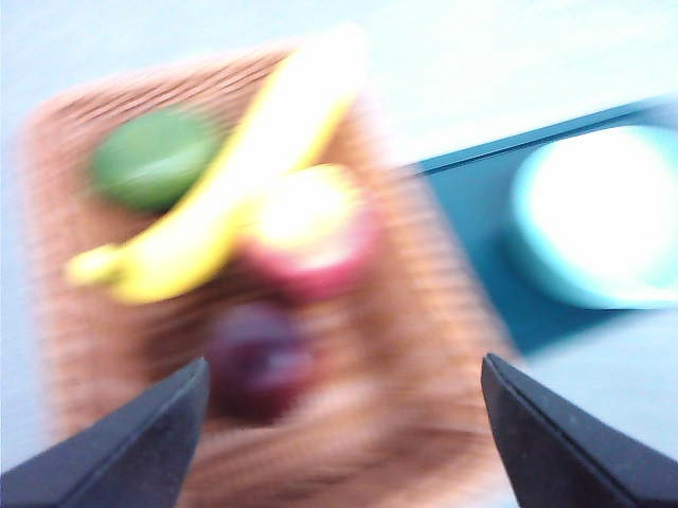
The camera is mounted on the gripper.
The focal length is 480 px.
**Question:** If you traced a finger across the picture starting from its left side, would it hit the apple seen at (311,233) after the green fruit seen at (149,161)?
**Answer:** Yes

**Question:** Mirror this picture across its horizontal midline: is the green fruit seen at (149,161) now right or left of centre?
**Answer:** Left

